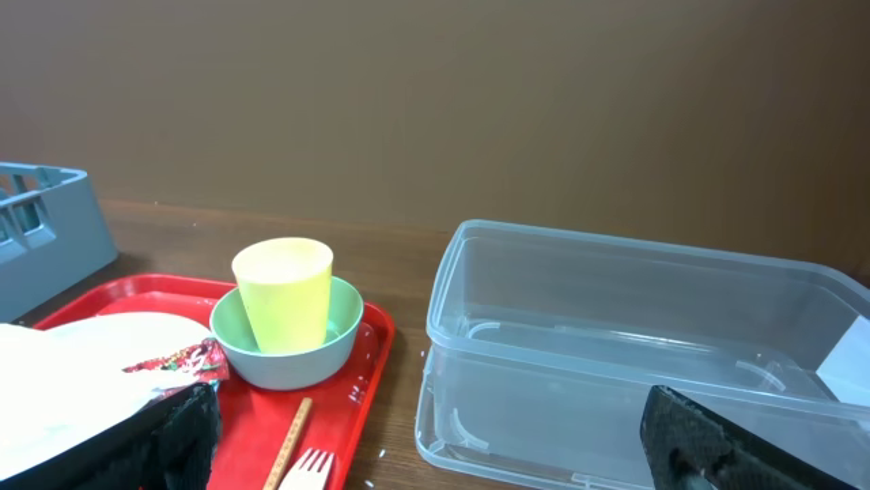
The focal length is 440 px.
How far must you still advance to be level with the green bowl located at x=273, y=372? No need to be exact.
18 centimeters

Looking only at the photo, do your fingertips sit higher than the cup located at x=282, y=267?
no

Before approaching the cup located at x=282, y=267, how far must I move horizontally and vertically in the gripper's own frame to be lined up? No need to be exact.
left: 12 centimeters / down: 9 centimeters

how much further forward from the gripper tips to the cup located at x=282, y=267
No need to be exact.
23 centimeters

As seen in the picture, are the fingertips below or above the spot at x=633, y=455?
above

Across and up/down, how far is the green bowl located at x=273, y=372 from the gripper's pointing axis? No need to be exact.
left: 12 centimeters / down: 15 centimeters

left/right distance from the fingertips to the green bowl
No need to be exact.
left: 12 centimeters

